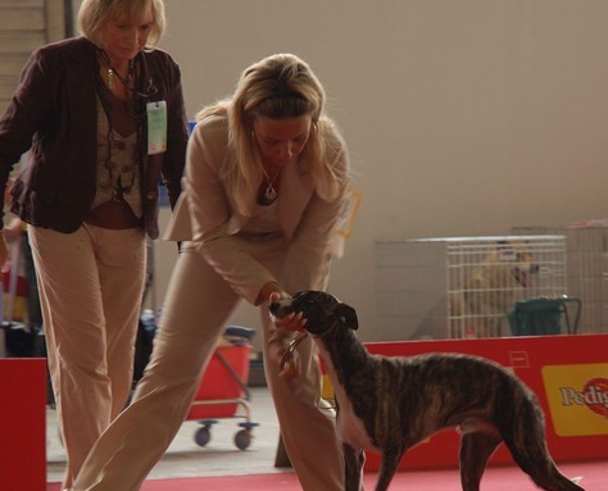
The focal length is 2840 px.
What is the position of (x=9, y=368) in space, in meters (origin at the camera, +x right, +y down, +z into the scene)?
(-1.02, 0.43, 9.84)

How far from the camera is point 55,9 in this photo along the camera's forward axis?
710 inches

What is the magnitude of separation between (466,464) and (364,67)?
1272cm

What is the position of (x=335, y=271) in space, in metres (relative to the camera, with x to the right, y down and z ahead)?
(0.21, 0.17, 19.16)

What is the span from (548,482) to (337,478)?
520 mm

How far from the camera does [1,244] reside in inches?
304

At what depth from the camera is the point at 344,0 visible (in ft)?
63.6

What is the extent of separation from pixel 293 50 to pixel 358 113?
76 centimetres

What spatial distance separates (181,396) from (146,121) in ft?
4.22

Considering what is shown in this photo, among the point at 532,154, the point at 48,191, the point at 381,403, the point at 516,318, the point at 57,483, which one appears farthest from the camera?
the point at 532,154

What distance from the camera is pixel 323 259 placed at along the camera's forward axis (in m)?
6.79

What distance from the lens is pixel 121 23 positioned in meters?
7.56

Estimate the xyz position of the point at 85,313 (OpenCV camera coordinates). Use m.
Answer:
(-0.60, 0.19, 7.84)

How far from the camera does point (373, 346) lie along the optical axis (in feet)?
34.3

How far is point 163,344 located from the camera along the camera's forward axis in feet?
22.4

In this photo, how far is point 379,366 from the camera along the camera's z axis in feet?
21.5

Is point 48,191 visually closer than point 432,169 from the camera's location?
Yes

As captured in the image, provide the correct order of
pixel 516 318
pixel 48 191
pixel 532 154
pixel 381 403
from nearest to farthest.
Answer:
pixel 381 403 → pixel 48 191 → pixel 516 318 → pixel 532 154

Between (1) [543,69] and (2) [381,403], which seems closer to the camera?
(2) [381,403]

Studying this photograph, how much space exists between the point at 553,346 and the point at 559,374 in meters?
0.12

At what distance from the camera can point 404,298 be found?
1870 centimetres

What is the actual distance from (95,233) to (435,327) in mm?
10162

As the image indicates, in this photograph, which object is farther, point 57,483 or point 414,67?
point 414,67
